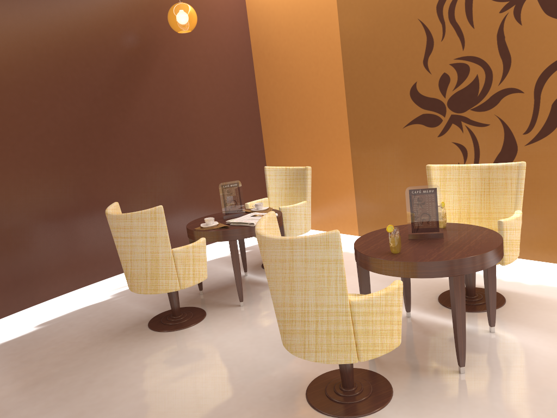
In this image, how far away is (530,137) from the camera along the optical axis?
3848 mm

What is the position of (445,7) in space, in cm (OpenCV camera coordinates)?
(144, -173, 415)

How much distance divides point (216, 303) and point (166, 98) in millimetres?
2522

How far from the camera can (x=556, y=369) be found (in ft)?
8.63

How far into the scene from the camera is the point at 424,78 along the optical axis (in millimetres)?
4449

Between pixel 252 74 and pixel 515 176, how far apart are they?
12.4 ft

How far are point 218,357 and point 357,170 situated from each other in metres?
2.80

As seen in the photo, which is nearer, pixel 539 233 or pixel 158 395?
pixel 158 395

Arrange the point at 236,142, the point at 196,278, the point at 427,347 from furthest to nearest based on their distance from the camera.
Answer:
the point at 236,142, the point at 196,278, the point at 427,347

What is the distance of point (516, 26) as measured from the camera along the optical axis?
12.3 ft

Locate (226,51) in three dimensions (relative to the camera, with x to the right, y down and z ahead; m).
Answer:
(-0.64, -1.94, 5.97)

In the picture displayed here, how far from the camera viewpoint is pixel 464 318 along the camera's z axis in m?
2.63

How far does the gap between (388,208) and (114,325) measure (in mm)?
2905

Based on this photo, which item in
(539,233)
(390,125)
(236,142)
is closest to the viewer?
(539,233)

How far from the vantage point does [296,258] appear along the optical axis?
7.15 feet

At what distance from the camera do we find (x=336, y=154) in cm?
548

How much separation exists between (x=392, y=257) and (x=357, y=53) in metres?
2.92

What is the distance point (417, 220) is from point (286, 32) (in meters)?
3.52

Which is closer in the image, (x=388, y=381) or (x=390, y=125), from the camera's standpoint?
(x=388, y=381)

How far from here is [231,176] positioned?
6133mm

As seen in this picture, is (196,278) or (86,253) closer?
(196,278)

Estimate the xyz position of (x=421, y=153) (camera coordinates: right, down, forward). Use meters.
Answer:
(1.38, -0.54, 4.63)

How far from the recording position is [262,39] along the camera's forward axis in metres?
6.02
